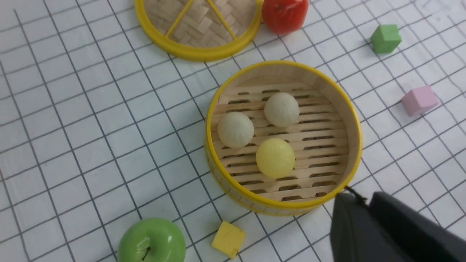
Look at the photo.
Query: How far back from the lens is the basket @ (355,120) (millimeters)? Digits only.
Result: 472
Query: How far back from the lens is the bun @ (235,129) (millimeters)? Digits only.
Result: 447
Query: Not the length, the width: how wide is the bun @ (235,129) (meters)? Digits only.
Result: 0.050
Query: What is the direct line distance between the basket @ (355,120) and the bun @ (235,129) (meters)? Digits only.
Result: 0.174
